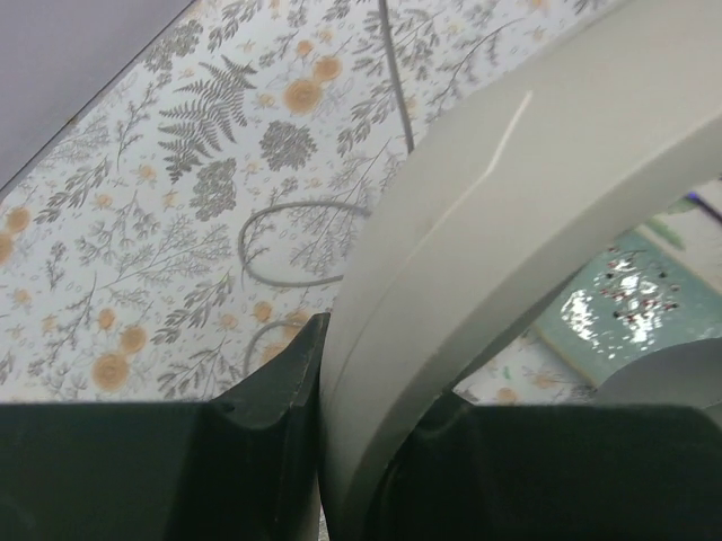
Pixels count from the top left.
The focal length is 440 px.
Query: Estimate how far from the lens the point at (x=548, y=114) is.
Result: about 6.2 cm
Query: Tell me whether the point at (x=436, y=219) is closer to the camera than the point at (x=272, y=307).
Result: yes
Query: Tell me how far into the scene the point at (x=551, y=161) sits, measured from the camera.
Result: about 5.8 cm
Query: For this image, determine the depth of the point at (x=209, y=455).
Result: about 3.4 cm
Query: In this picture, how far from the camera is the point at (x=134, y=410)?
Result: about 3.4 cm
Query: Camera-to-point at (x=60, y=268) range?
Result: about 48.6 cm
